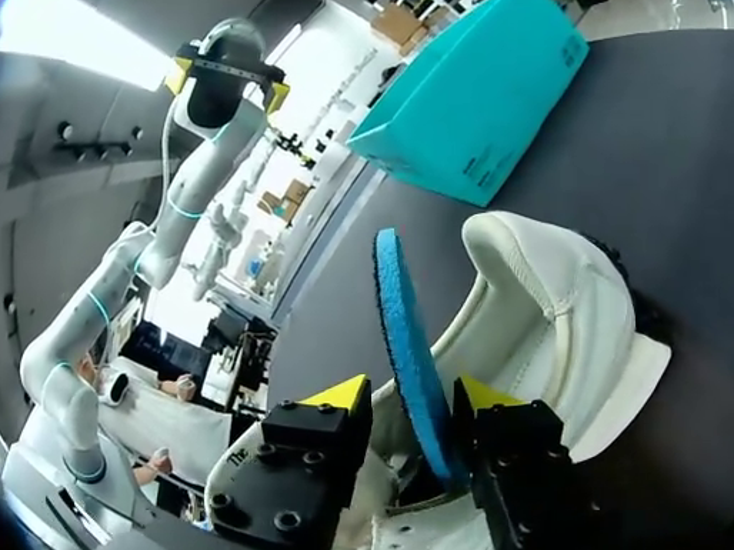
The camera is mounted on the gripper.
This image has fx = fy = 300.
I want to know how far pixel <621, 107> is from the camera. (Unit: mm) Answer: approx. 171 mm
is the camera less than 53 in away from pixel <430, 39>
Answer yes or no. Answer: no
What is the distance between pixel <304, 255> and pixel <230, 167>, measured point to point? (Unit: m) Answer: approx. 0.761 m
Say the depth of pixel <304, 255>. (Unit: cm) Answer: approx. 125.5 cm
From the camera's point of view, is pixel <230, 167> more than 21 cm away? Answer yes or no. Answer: yes
